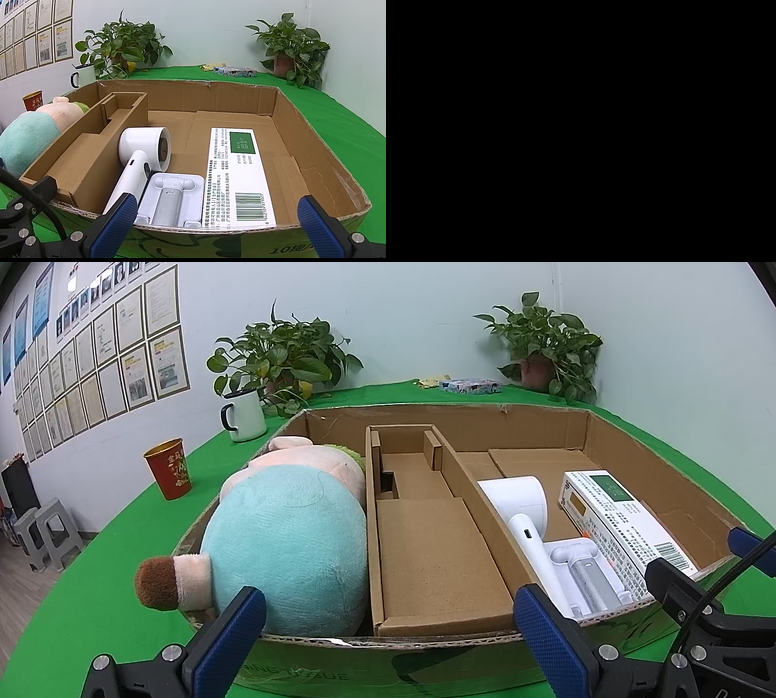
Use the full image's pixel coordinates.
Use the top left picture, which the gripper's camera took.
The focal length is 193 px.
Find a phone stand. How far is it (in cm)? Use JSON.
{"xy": [172, 197], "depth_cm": 18.2}
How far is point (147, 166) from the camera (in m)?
0.210
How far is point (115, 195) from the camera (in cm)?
15.7
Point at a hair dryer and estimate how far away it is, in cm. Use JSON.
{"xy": [144, 154], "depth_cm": 21.1}
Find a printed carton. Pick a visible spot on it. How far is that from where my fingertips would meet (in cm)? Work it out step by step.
Where the fingertips would meet: at (219, 192), depth ≈ 12.9 cm
Printed carton: at (240, 176), depth ≈ 19.5 cm
Ahead = object depth - fingertip depth = 19.5 - 12.9 = 6.6 cm
Right of the fingertips ≈ 2.2 cm
Down from the fingertips ≈ 0.1 cm
Distance = √(ahead² + right² + down²) = √(6.6² + 2.2² + 0.1²) = 7.0 cm
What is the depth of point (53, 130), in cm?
18.0
